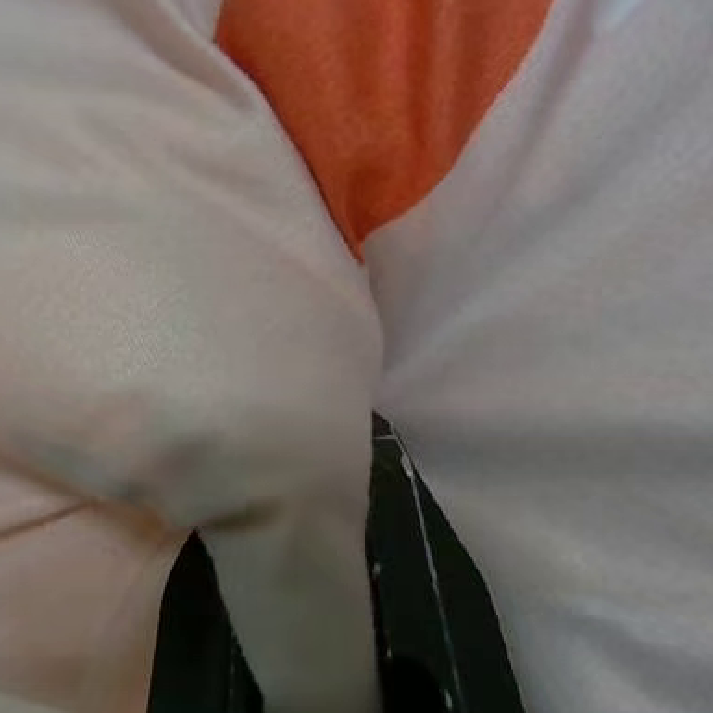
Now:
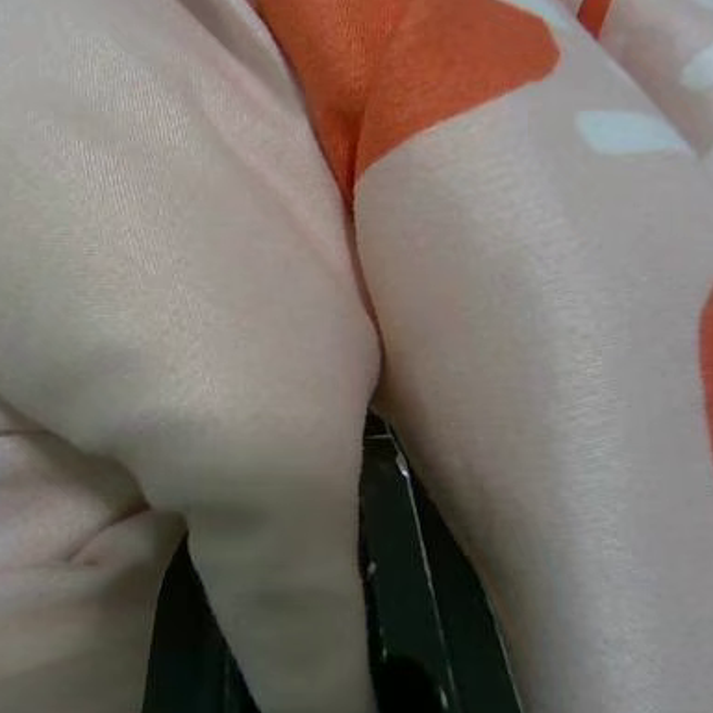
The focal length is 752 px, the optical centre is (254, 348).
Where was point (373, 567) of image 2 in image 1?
on the gripper
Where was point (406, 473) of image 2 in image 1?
on the gripper
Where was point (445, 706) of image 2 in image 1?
on the gripper
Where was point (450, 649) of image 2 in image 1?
on the gripper
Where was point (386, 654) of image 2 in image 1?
on the gripper
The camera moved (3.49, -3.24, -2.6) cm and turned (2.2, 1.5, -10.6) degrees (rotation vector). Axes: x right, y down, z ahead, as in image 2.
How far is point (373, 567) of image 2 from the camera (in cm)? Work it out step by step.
Same point in image 1: it moves with the camera, so can't triangulate
Estimated depth ~ 6.9 cm
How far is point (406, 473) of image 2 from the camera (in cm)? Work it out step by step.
Same point in image 1: it moves with the camera, so can't triangulate
Estimated depth ~ 7.9 cm
